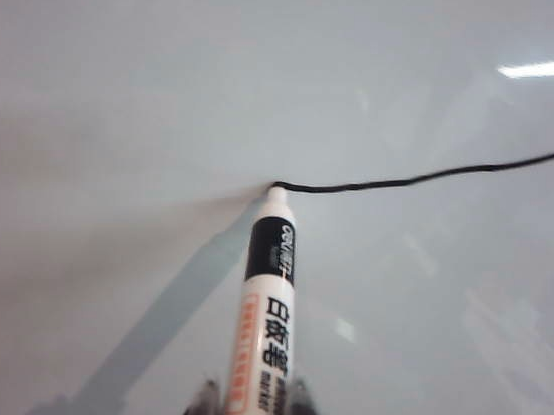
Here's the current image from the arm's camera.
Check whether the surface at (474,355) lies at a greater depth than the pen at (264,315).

yes

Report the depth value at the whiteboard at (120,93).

186 mm

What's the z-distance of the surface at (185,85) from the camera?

188 mm

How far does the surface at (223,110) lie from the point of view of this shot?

190 mm

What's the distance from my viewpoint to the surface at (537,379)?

193 mm

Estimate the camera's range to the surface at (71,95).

187 mm

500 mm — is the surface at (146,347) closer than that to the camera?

yes

